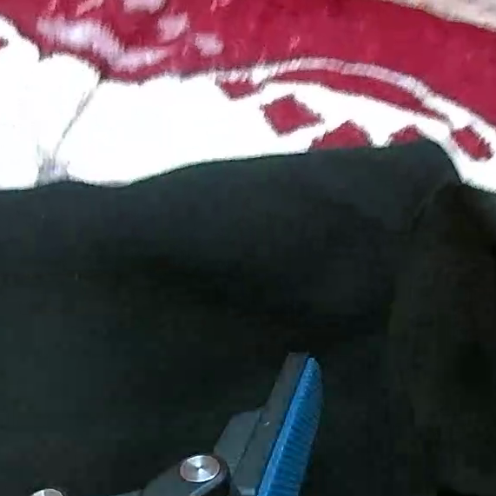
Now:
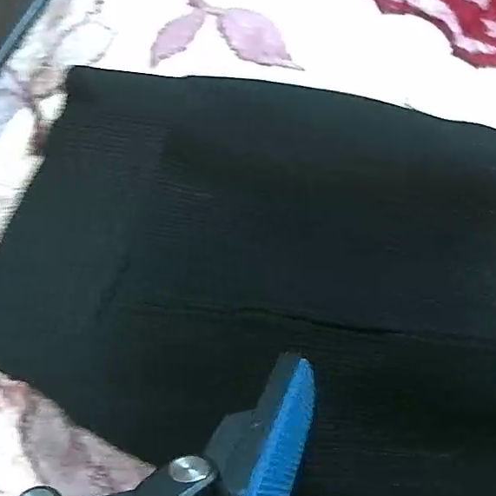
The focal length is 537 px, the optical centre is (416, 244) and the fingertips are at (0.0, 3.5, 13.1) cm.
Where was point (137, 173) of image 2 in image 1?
out of view
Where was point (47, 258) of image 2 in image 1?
out of view
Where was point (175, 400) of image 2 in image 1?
out of view
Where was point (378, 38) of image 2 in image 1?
[29, 93]
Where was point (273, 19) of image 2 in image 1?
out of view
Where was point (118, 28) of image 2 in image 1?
out of view
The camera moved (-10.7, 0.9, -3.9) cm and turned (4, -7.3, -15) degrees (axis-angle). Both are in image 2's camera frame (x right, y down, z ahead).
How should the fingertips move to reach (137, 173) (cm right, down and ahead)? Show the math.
Match in image 1: out of view, so can't triangulate
Depth by eye ≈ 15.4 cm
Right of the camera ≈ -8.9 cm
Down from the camera ≈ -2.3 cm
Offset = (right, down, depth) - fingertips = (-8.9, -2.3, 15.4) - (0.0, 3.5, 13.1) = (-8.9, -5.8, 2.3) cm
Between the fingers? no
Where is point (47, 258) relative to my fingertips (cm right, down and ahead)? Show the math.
Match in image 1: out of view, so can't triangulate
Depth by eye ≈ 13.5 cm
Right of the camera ≈ -11.2 cm
Down from the camera ≈ 0.4 cm
Offset = (right, down, depth) - fingertips = (-11.2, 0.4, 13.5) - (0.0, 3.5, 13.1) = (-11.2, -3.1, 0.4) cm
Between the fingers? no
